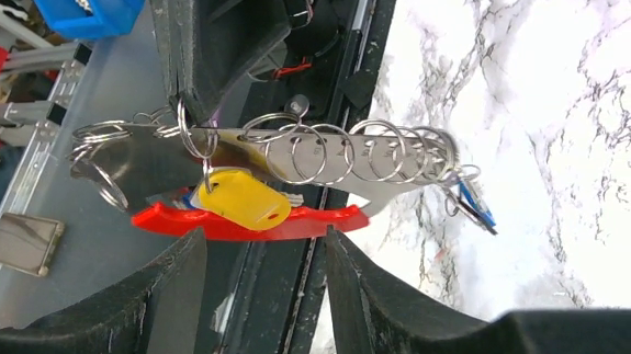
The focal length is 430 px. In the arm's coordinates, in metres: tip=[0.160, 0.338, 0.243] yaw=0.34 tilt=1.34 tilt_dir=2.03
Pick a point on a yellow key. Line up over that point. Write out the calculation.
Yellow key: pixel (241, 198)
Going straight down, the gripper lands at: (416, 319)
Gap right in the image ~ -0.005 m
Gap up in the image ~ 0.015 m
Image right, in the arm's axes = (cos(yaw), sin(yaw)) = (cos(0.34), sin(0.34)) = (0.943, 0.333)
Image up, in the arm's axes = (-sin(yaw), cos(yaw)) = (-0.333, 0.943)
Move = gap right * image right + gap up * image up = -0.005 * (0.943, 0.333) + 0.015 * (-0.333, 0.943) = (-0.010, 0.012) m
New position = tip + move = (0.160, 0.338) + (-0.010, 0.012) = (0.150, 0.350) m
Length of the move = sqrt((-0.010)**2 + 0.012**2) = 0.016 m
Already lined up (within 0.02 m)? 0.016 < 0.02, so yes
